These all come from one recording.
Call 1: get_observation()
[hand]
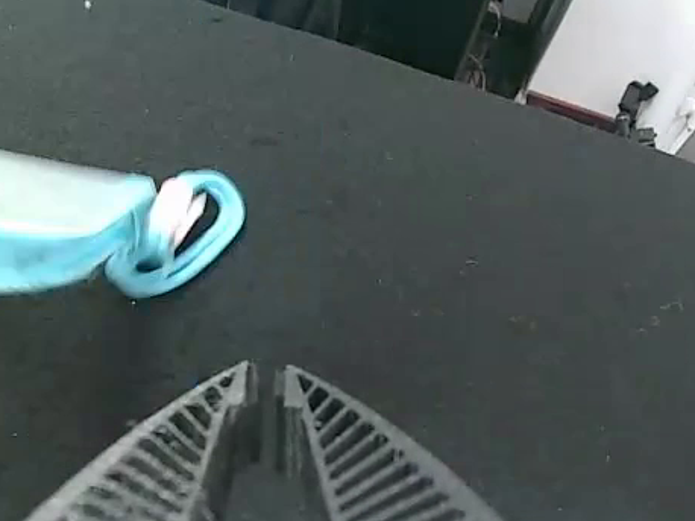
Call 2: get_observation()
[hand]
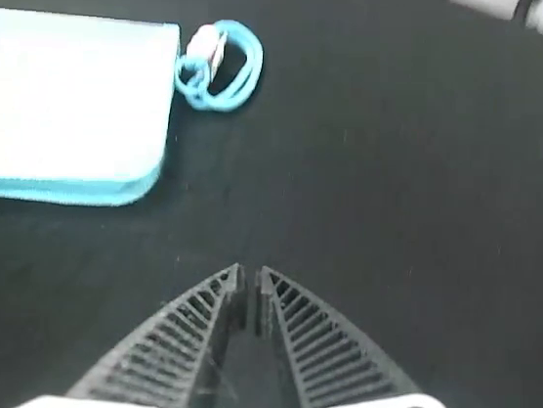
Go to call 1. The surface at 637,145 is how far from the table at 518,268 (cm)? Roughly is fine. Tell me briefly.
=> It comes to 16 cm.
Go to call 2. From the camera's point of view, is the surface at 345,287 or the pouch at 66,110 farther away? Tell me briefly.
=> The pouch at 66,110.
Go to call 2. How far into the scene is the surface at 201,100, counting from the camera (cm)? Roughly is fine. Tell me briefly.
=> About 30 cm.
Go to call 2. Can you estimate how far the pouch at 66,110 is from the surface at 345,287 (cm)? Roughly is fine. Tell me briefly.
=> Just about 20 cm.
